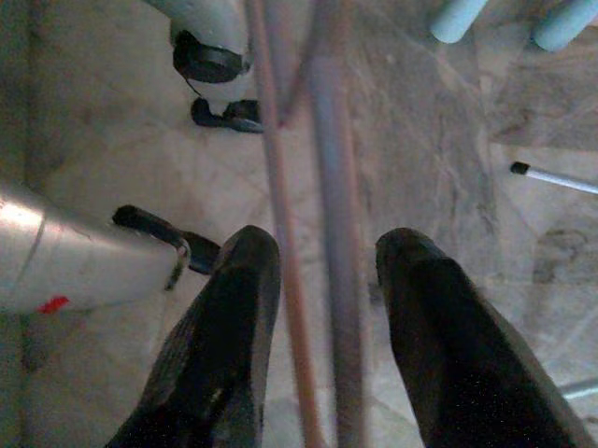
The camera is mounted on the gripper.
- camera to pixel column 593, row 142 distance pls
Use mm. Tell me briefly.
- Estimated at 856 mm.
- Estimate how far from the lens pixel column 456, row 219 is. Use mm. Tell me briefly.
- Depth: 809 mm.
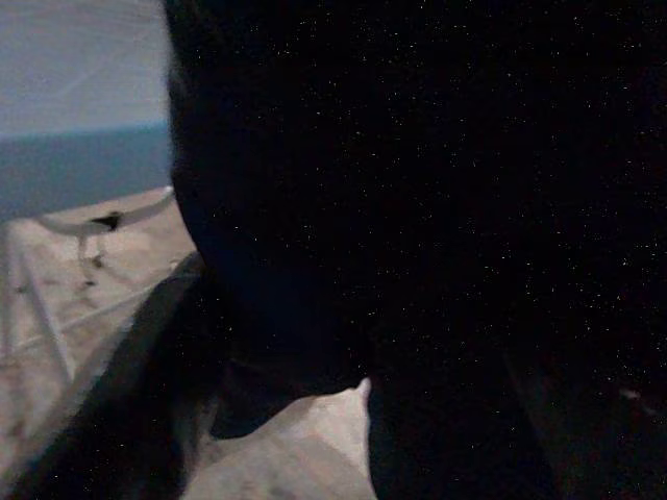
- camera to pixel column 380, row 329 distance pls
Use mm. Tell me briefly.
- Estimated at 81 mm.
- Estimate how far from the lens pixel column 402, row 325 is. Use mm. Tell me briefly.
- Depth: 81 mm.
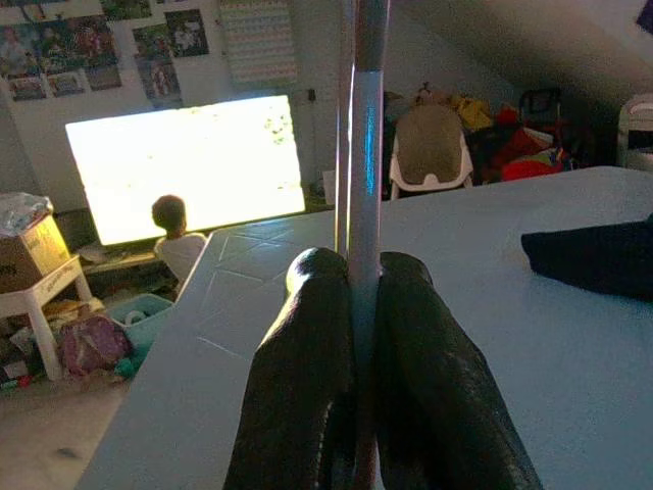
- camera to pixel column 406, row 368 distance pls
Use mm. Tell me briefly.
- Estimated at 62 mm.
- Estimate how far from the lens pixel column 462, row 363 is. Use mm. Tell me briefly.
- Depth: 61 mm.
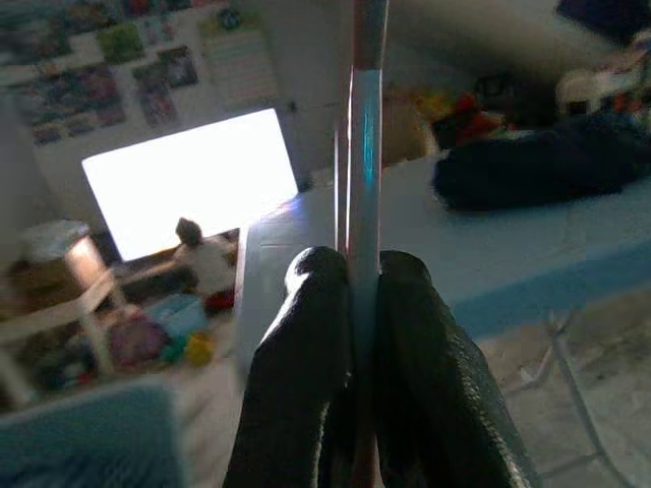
- camera to pixel column 355, row 121 distance pls
Use mm. Tell me briefly.
- Estimated at 82 mm.
- Estimate how far from the lens pixel column 421, row 293 is. Use mm. Tell me briefly.
- Depth: 74 mm.
